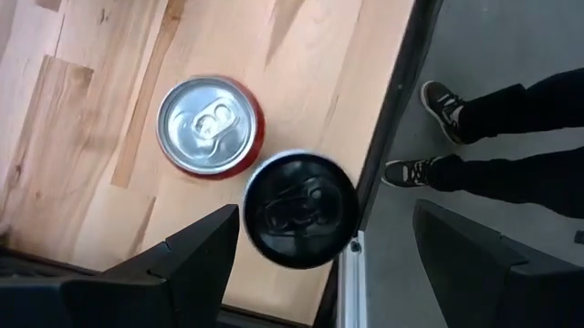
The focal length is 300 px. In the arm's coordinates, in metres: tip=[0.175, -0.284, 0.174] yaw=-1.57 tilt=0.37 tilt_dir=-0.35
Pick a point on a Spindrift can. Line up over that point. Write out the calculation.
Spindrift can: at (212, 123)
Going straight down, the gripper lands at: (307, 206)
Gap right in the picture ~ -0.048 m
Gap up in the picture ~ 0.043 m
Picture right, in the arm's axes = (cos(yaw), sin(yaw)) = (cos(-1.57), sin(-1.57)) = (0.001, -1.000)
Picture up, in the arm's axes = (-sin(yaw), cos(yaw)) = (1.000, 0.001)
Move = gap right * picture right + gap up * picture up = -0.048 * (0.001, -1.000) + 0.043 * (1.000, 0.001) = (0.043, 0.048) m
Goal = tip + move = (0.175, -0.284) + (0.043, 0.048) = (0.218, -0.236) m
Length of the move = sqrt(0.043**2 + 0.048**2) = 0.064 m
Lined up before moving (within 0.02 m)? 0.064 >= 0.02, so no
